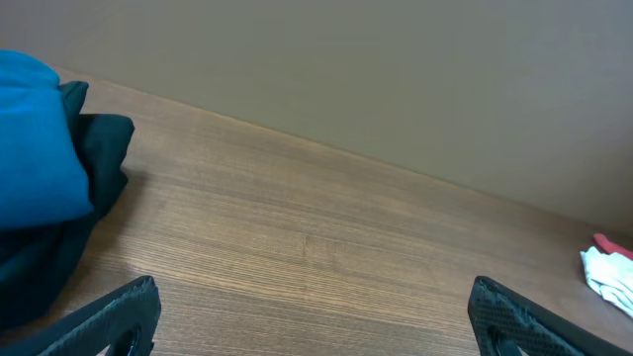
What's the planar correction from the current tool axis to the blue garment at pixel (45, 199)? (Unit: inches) left by 6.8 in, down by 1.1 in
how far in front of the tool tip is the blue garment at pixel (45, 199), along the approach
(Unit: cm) 10.4 cm
